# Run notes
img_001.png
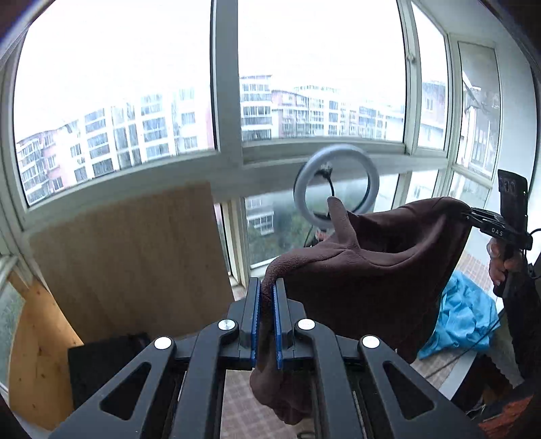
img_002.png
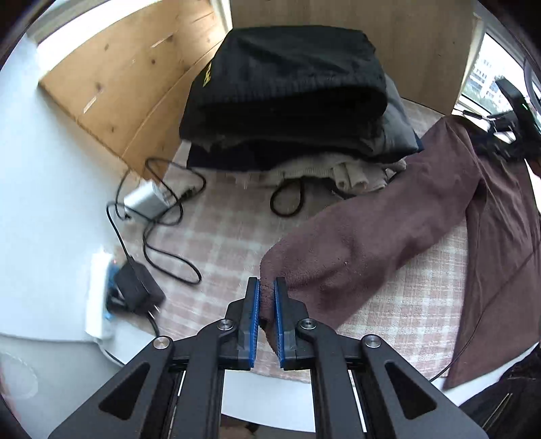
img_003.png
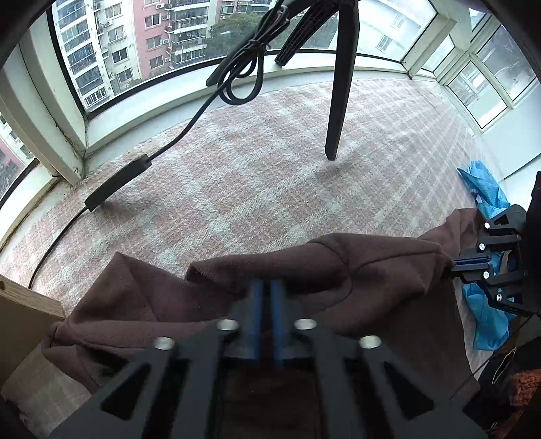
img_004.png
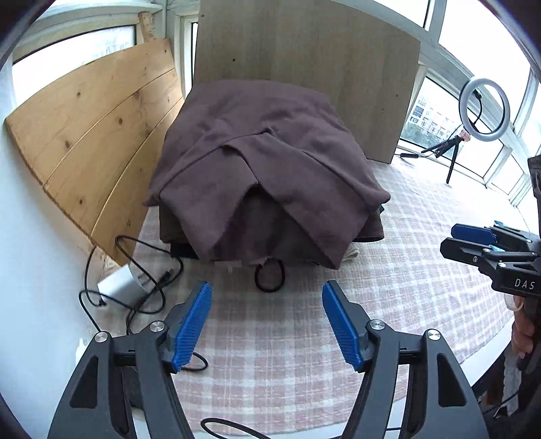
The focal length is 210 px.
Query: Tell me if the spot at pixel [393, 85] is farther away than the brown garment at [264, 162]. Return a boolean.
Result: true
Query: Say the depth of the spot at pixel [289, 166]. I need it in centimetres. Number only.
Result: 17.7
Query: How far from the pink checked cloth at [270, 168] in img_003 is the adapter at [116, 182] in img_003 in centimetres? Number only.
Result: 14.3
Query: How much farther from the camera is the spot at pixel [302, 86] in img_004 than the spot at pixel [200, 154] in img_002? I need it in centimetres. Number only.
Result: 13.6
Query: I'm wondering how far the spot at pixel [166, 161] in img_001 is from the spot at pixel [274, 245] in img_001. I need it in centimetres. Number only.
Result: 46.0
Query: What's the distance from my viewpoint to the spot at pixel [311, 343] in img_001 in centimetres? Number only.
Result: 6.7
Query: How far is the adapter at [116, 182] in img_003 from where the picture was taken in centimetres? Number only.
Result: 14.0
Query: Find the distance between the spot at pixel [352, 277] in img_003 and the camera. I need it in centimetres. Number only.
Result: 13.1
